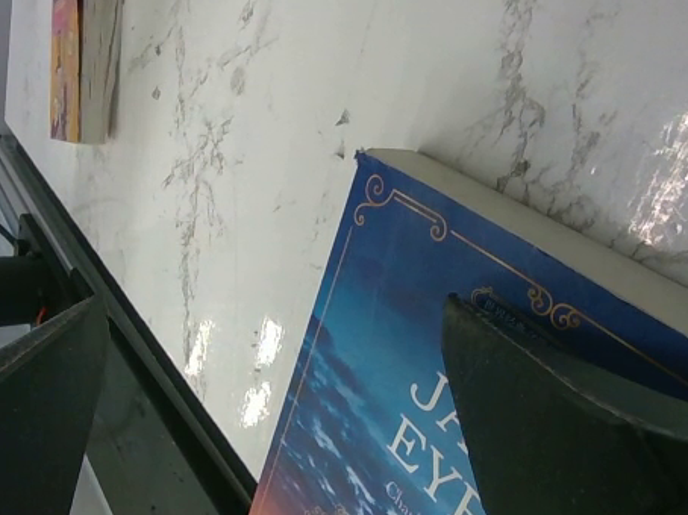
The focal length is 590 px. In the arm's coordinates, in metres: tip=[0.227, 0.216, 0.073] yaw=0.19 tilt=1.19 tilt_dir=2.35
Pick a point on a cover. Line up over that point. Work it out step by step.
Cover: pixel (367, 502)
Going straight down, the gripper lands at: (382, 304)
Gap right in the image ≈ -0.010 m
Gap up in the image ≈ -0.061 m
Image right, in the arm's axes = (cos(yaw), sin(yaw)) = (cos(0.19), sin(0.19)) = (0.982, 0.189)
Image up, in the arm's axes = (-sin(yaw), cos(yaw)) = (-0.189, 0.982)
Move = gap right · image right + gap up · image up = -0.010 · (0.982, 0.189) + (-0.061) · (-0.189, 0.982) = (0.002, -0.062) m
New position = tip + move = (0.227, 0.216) + (0.002, -0.062) = (0.229, 0.154) m
Length of the move = √(0.002² + (-0.062)²) = 0.062 m
Lined up to begin with (within 0.02 m)? 0.062 ≥ 0.02, so no
